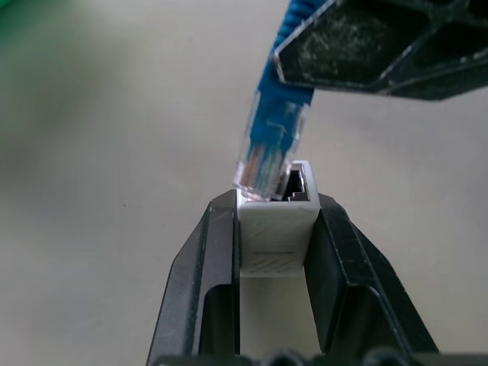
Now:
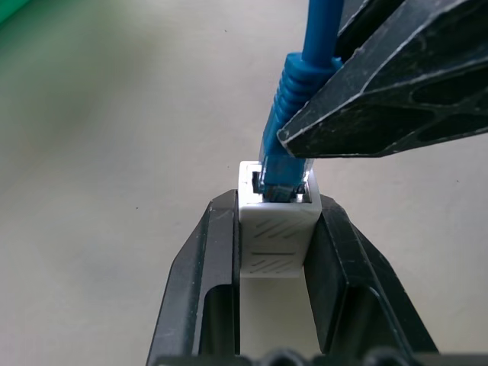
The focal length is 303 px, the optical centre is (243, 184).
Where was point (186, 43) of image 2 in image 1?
[145, 35]
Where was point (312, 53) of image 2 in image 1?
moved
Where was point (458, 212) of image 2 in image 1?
[414, 164]
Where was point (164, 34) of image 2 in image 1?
[122, 28]
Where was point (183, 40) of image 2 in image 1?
[142, 33]
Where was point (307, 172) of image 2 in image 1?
moved
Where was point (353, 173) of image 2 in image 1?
[319, 139]
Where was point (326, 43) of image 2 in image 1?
out of view
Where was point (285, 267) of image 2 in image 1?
on the gripper
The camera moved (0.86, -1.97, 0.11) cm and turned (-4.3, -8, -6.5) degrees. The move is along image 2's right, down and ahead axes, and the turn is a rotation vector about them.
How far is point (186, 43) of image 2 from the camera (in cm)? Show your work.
Same point in image 1: (145, 35)
Lens distortion: small
With the camera's turn undone = (145, 35) rotated by (4.3, 8, 6.5) degrees = (206, 3)
Disparity in y = 3 - 43 = -40 px
Pixels from centre = 3 - 184 = -181 px
Depth = (focal length × move down - pixels from centre × move ahead) / disparity = (303 × (-1.97) - (-181) × 0.11) / (-40) = (-596.91 - (-19.91)) / (-40) = -577 / (-40) = 14.4 cm
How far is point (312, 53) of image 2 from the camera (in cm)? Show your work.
Same point in image 1: it moved, so can't triangulate
Depth by eye ≈ 5.7 cm
